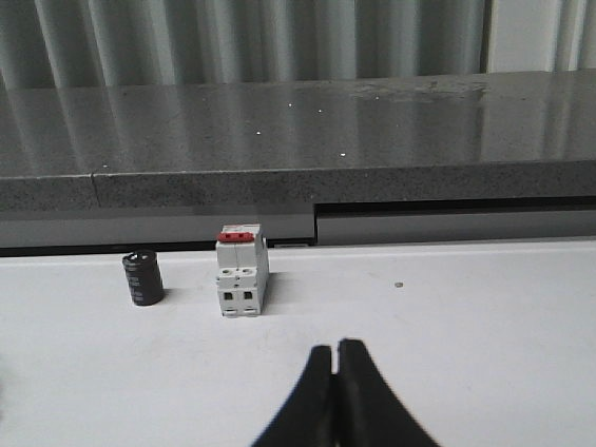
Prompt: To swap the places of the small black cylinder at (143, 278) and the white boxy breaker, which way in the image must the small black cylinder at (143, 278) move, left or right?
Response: Right

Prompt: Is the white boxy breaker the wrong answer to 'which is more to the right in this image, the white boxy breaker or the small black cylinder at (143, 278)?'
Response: No

